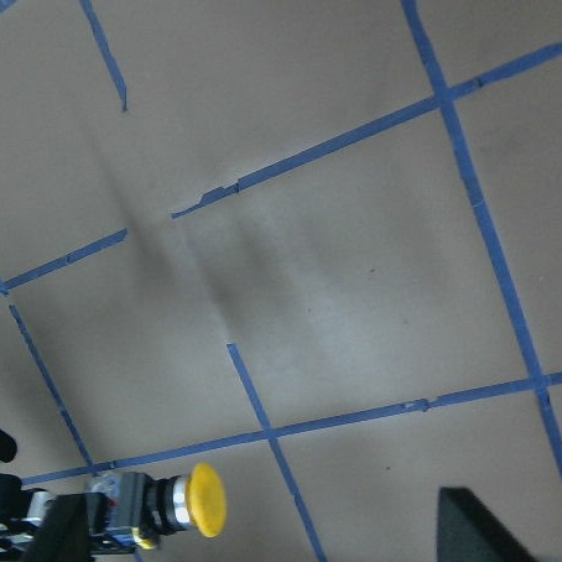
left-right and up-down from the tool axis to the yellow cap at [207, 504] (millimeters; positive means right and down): -18, 87
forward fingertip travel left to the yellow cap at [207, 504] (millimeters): 186
